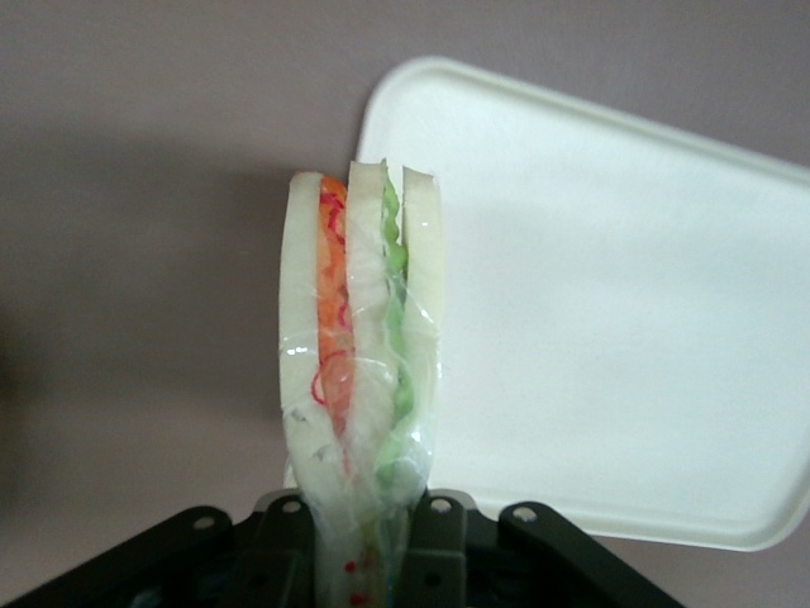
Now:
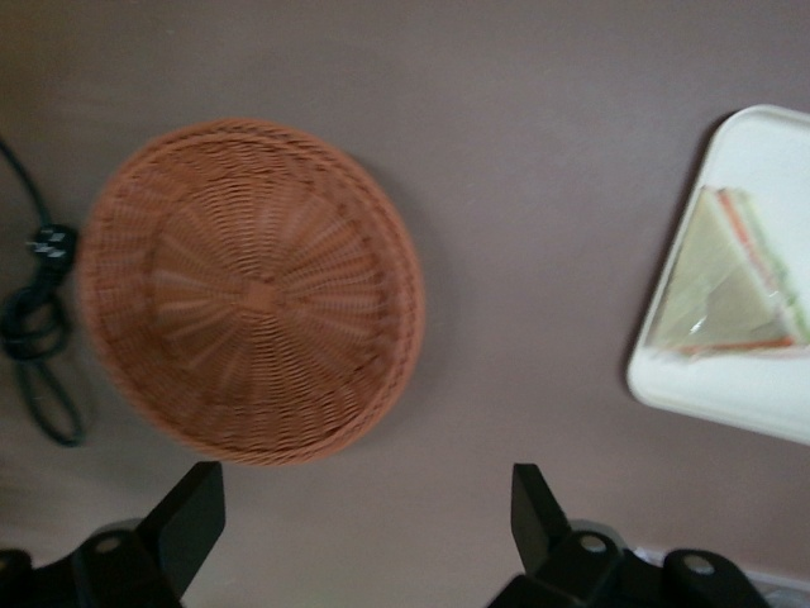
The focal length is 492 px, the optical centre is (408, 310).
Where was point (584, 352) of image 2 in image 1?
[240, 439]
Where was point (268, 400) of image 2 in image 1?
out of view
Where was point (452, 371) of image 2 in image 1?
[41, 479]
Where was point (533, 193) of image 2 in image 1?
[102, 208]
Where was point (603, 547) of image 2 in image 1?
on the gripper
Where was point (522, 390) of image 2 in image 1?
[159, 494]
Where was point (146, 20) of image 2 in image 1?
out of view
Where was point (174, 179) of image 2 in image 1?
out of view
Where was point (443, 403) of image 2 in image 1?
[40, 522]
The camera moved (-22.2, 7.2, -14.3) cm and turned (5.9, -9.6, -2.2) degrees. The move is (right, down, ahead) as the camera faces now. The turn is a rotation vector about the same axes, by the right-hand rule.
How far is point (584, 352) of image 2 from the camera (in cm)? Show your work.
Same point in image 1: (240, 439)
Lens distortion: small
Corrected for the turn = (240, 439) rotated by (-5.9, 9.6, 2.2) degrees = (318, 483)
Shift in x = 318 - 584 = -266 px
Pixels from centre = 318 - 408 = -90 px
Depth = (focal length × move right - pixels from centre × move ahead) / shift = (492 × (-22.2) - (-90) × (-14.3)) / (-266) = (-10922.4 - 1287) / (-266) = -12209.4 / (-266) = 45.9 cm
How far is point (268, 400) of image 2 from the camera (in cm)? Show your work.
Same point in image 1: out of view, so can't triangulate
Depth ≈ 47.0 cm
